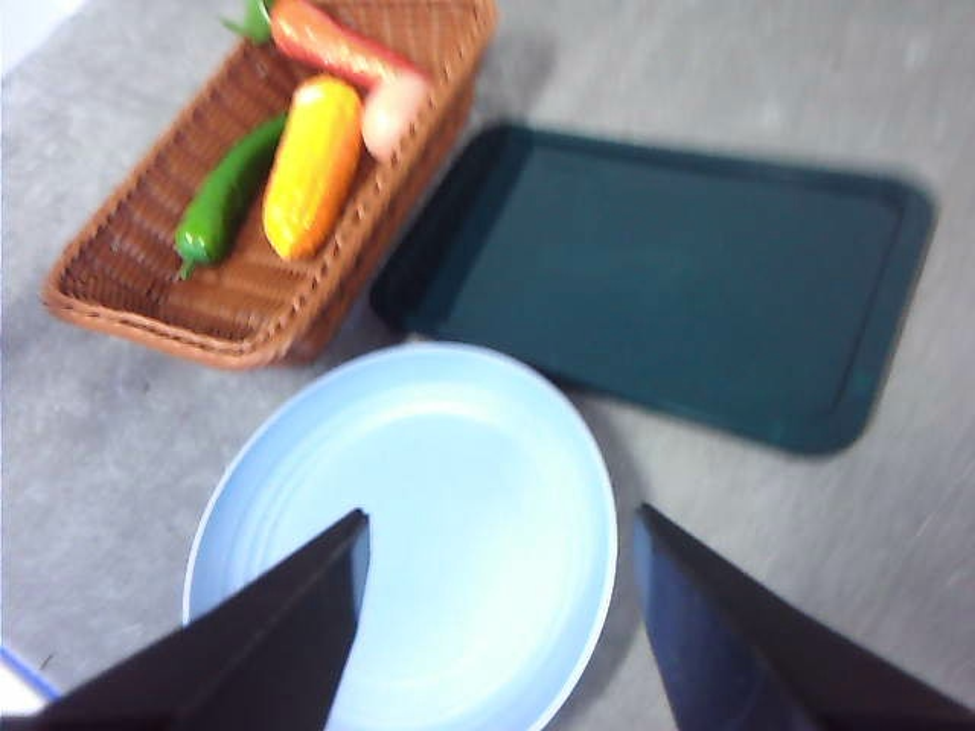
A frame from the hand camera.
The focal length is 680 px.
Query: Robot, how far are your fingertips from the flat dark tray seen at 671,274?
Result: about 26.1 cm
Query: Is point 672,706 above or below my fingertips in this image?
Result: below
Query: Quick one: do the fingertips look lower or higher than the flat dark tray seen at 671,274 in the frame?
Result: lower
